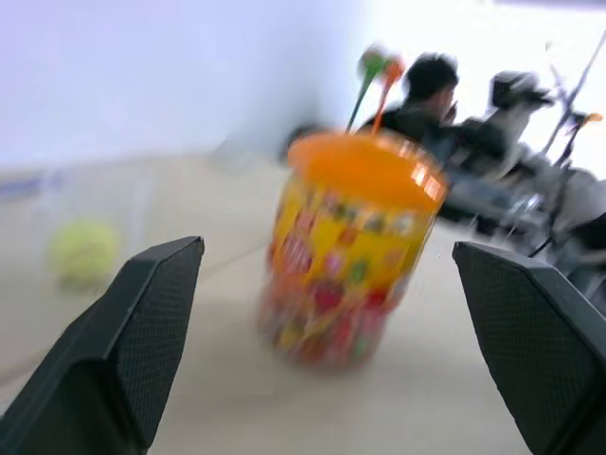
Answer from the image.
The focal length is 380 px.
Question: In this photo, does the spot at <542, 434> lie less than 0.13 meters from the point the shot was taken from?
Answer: Yes.

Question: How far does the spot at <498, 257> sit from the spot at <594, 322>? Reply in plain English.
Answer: approx 0.024 meters

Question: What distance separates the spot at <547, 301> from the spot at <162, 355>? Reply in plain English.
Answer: They're about 0.073 meters apart.

